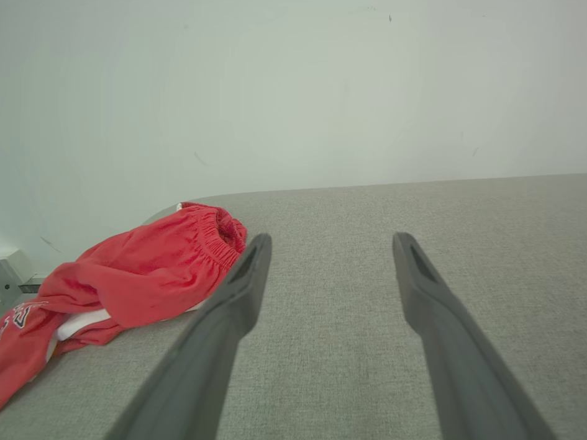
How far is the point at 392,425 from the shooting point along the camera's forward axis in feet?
0.572

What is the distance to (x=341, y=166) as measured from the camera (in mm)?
646

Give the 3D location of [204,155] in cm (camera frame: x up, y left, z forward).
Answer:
(13.6, 18.6, 67.0)

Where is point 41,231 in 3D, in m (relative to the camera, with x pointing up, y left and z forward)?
(-0.029, 0.622, 0.803)

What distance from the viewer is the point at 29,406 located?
0.763 feet

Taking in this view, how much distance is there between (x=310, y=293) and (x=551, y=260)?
0.230m

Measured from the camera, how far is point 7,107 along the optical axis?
26.47 inches

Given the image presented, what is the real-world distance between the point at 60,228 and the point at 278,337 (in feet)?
2.584

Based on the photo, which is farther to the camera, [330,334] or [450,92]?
[450,92]

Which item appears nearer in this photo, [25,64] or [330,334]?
[330,334]

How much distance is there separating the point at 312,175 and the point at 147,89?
0.361 m

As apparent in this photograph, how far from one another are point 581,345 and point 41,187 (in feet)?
3.211

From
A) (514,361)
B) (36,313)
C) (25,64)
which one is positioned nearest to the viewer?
(514,361)

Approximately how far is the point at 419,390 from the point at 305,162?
0.523 meters

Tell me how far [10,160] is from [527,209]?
999mm

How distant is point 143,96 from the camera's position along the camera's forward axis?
2.072 ft

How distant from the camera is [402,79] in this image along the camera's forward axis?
0.559m

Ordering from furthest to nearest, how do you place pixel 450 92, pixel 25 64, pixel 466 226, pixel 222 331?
1. pixel 25 64
2. pixel 450 92
3. pixel 466 226
4. pixel 222 331

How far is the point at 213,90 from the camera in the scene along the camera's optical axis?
61.1 centimetres

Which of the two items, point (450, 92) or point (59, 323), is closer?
point (59, 323)

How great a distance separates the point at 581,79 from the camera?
1.684ft

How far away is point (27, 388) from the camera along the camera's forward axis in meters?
0.248

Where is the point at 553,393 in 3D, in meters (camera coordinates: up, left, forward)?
(-0.112, -0.167, 0.167)
